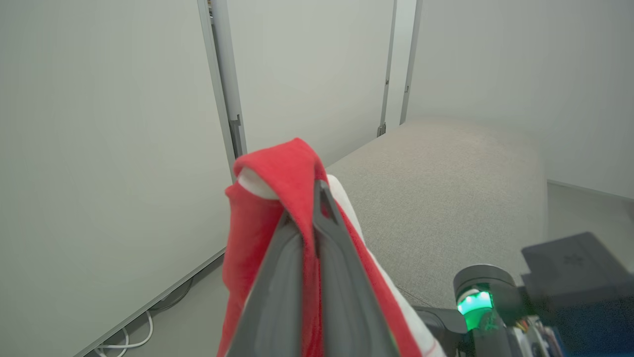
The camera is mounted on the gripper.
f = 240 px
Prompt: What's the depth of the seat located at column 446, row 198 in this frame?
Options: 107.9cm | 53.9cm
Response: 53.9cm

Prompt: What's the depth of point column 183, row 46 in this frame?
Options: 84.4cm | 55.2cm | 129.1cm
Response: 55.2cm

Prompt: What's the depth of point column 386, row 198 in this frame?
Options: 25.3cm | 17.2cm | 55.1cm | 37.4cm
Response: 55.1cm

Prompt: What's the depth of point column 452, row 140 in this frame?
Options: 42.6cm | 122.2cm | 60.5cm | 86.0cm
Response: 86.0cm

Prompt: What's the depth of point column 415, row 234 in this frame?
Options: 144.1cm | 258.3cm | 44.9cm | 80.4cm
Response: 44.9cm

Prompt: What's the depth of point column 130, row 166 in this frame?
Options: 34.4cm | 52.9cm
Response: 52.9cm

